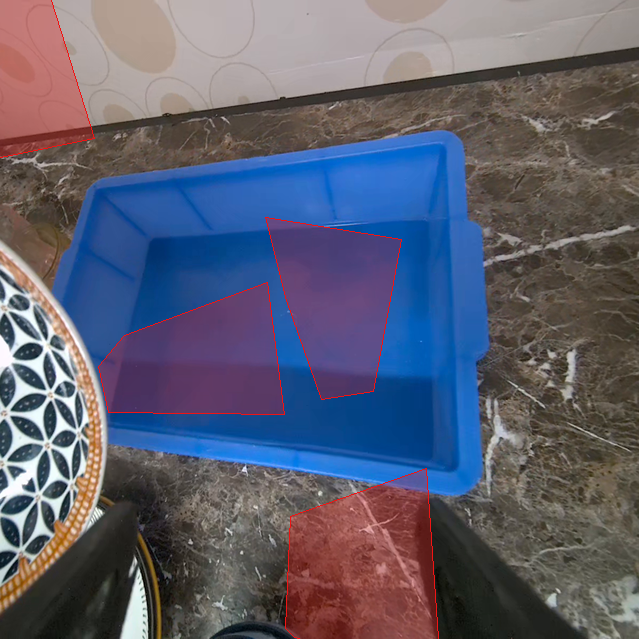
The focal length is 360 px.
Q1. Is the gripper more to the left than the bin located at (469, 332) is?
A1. yes

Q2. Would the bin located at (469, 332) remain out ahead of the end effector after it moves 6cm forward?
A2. yes

